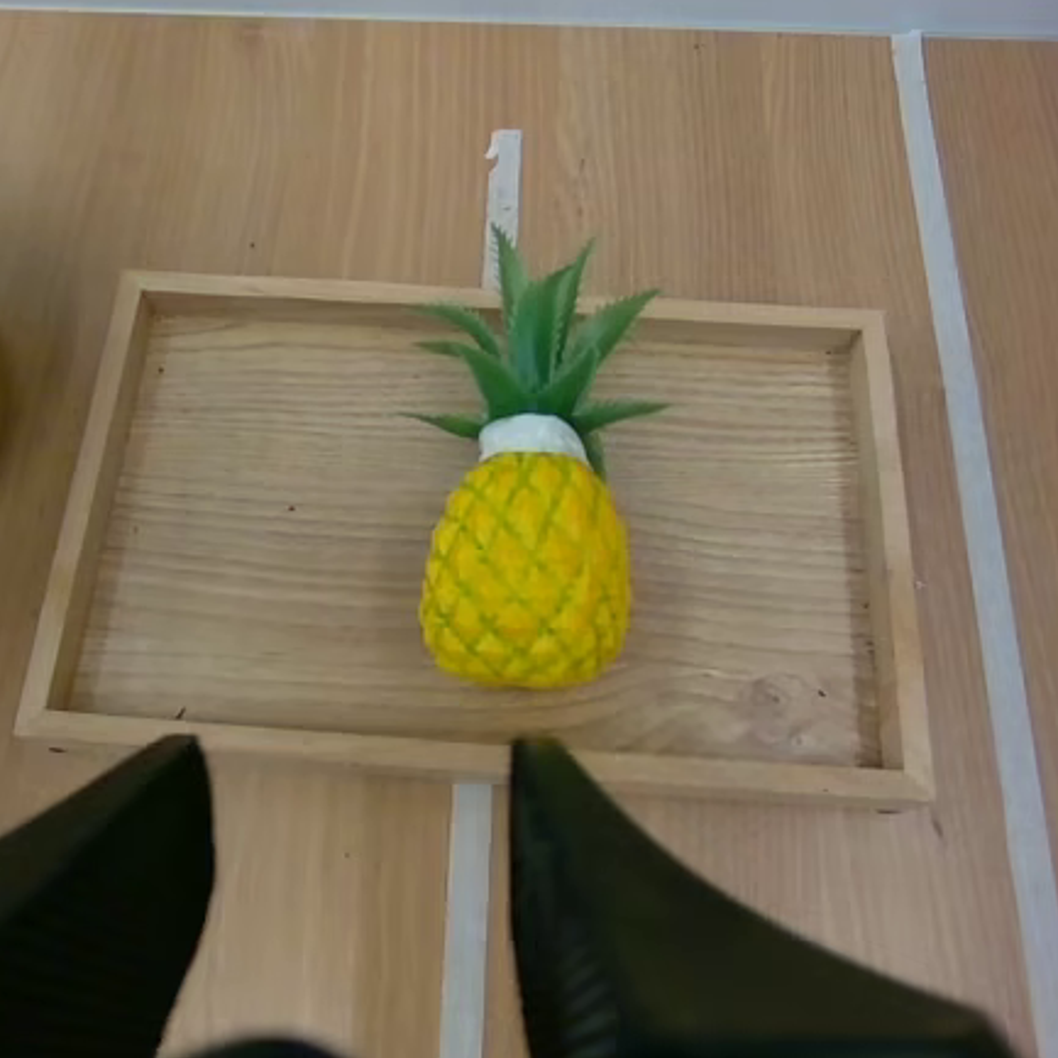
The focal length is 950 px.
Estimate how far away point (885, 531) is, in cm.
28.7
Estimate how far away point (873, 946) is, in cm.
26.8
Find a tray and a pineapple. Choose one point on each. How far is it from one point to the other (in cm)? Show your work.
Tray: at (255, 499), depth ~ 31.1 cm
Pineapple: at (526, 594), depth ~ 23.9 cm
Difference across the image ~ 8.8 cm
Depth difference = 31.1 - 23.9 = 7.2 cm
Distance = sqrt(difference across the image**2 + depth difference**2) = sqrt(8.8**2 + 7.2**2) = 11.4 cm
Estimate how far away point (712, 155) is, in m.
0.369
